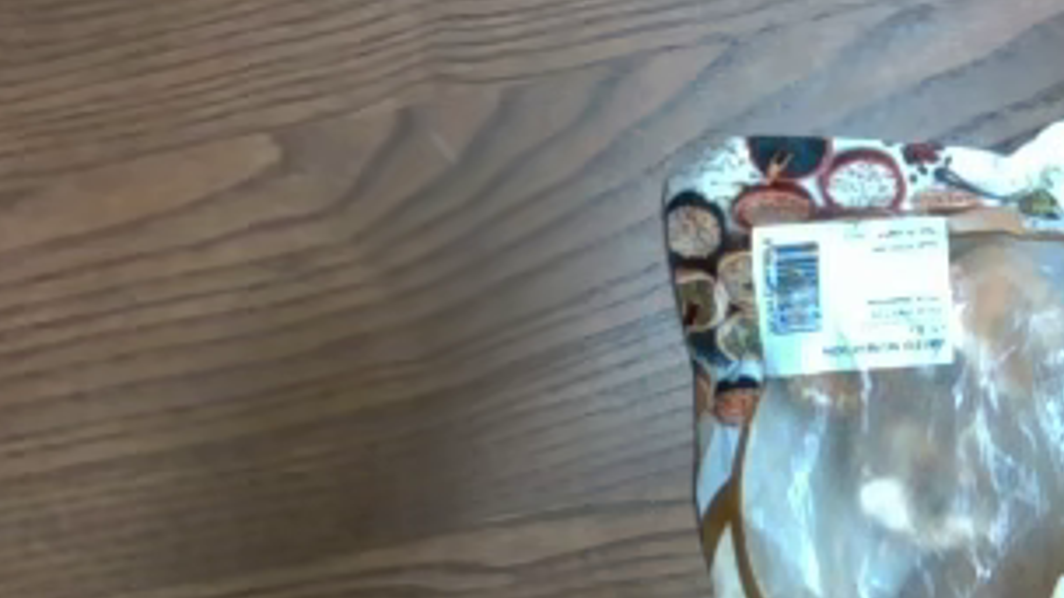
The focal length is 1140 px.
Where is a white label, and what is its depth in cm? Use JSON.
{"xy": [852, 278], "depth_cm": 28.6}
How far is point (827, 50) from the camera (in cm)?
31.4
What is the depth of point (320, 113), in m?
0.320
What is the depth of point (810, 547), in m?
0.305
